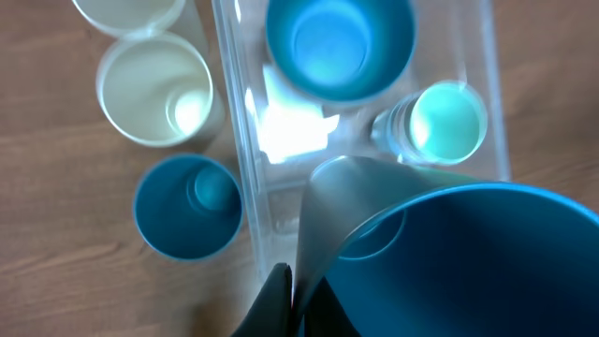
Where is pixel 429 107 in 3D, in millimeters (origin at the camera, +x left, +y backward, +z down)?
(-142, -335, -69)

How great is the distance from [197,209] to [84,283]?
186mm

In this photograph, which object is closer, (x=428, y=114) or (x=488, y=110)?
(x=488, y=110)

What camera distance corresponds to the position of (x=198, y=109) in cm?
40.7

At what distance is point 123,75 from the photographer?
263mm

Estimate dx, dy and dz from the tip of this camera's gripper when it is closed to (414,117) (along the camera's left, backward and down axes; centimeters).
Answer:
(-11.4, -20.7, -8.5)

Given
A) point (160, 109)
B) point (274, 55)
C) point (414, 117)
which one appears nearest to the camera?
point (414, 117)

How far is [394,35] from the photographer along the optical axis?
1.195 feet

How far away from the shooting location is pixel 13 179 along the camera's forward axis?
1.275 ft

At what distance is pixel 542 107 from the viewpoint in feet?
1.520

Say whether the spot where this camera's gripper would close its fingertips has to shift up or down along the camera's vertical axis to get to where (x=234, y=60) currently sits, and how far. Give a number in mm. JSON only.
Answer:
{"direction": "up", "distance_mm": 139}

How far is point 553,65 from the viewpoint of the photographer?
1.513 feet

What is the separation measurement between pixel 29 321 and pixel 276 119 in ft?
1.392

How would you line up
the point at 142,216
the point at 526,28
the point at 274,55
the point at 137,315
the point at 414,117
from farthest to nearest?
the point at 526,28 > the point at 137,315 > the point at 274,55 > the point at 414,117 > the point at 142,216

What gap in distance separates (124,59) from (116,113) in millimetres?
46

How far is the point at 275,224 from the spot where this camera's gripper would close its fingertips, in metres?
0.338

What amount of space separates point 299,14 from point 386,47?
114mm

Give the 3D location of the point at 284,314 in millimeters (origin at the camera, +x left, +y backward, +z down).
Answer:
(3, -66, 31)

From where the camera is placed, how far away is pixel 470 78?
44.8cm

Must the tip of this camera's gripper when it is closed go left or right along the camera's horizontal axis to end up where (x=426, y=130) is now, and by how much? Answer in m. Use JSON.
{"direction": "right", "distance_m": 0.147}

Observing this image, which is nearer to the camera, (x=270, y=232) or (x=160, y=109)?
(x=160, y=109)

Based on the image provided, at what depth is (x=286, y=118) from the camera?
16.52 inches

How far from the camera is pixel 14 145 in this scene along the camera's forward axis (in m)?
0.387

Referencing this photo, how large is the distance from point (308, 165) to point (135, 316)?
318 millimetres

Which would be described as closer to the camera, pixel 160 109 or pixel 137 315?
pixel 160 109

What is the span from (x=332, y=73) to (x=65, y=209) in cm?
39.5

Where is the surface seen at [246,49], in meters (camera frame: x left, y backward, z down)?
(0.073, -0.410, -0.163)
